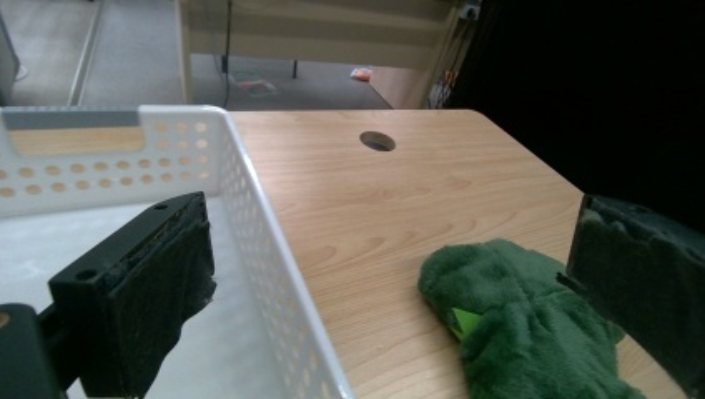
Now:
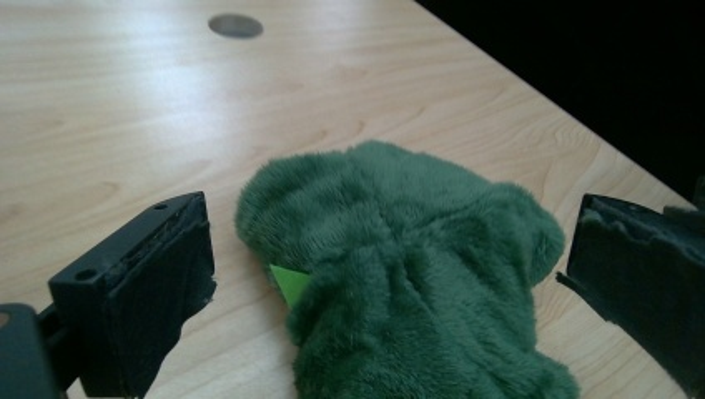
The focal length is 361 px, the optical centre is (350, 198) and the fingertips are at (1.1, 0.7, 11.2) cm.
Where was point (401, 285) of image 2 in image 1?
[537, 326]
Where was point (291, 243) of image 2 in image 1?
[468, 296]
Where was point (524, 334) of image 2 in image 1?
[611, 367]
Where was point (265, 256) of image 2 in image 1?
[448, 303]
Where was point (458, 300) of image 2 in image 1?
[571, 339]
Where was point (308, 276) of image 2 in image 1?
[481, 316]
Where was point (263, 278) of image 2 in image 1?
[434, 317]
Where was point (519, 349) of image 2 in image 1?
[610, 373]
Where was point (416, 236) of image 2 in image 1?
[542, 300]
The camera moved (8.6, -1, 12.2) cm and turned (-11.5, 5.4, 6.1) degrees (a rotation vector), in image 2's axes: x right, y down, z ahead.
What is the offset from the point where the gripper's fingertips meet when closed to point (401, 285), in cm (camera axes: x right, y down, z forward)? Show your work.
In image 1: (537, 326)
Lens distortion: small
With the camera's turn undone = (537, 326) rotated by (11.5, -5.4, -6.1) degrees = (497, 229)
Shift in x = 497 - 401 = 96 px
Pixels from centre = 497 - 350 = 147 px
Depth = (focal length · move right - pixels from centre · move ahead) / shift = (361 · 8.6 - 147 · 12.2) / 96 = (3104.6 - 1793.4) / 96 = 1311.2 / 96 = 13.7 cm
Right of the camera = (x - centre x) · depth / focal length = (401 - 350) · 13.7 / 361 = 1.9 cm
Down from the camera = (y - centre y) · depth / focal length = (285 - 198) · 13.7 / 361 = 3.3 cm
From the fingertips = (right, down, depth) - fingertips = (1.9, 3.3, 13.7) - (1.1, 0.7, 11.2) = (0.8, 2.6, 2.5) cm
Between the fingers? no
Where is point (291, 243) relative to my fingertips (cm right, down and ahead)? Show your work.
In image 1: (468, 296)
Lens distortion: small
With the camera's turn undone = (468, 296) rotated by (11.5, -5.4, -6.1) degrees = (434, 209)
Shift in x = 434 - 291 = 143 px
Pixels from centre = 434 - 350 = 84 px
Depth = (focal length · move right - pixels from centre · move ahead) / shift = (361 · 8.6 - 84 · 12.2) / 143 = (3104.6 - 1024.8) / 143 = 2079.8 / 143 = 14.5 cm
Right of the camera = (x - centre x) · depth / focal length = (291 - 350) · 14.5 / 361 = -2.4 cm
Down from the camera = (y - centre y) · depth / focal length = (243 - 198) · 14.5 / 361 = 1.8 cm
From the fingertips = (right, down, depth) - fingertips = (-2.4, 1.8, 14.5) - (1.1, 0.7, 11.2) = (-3.5, 1.1, 3.3) cm
Between the fingers? no
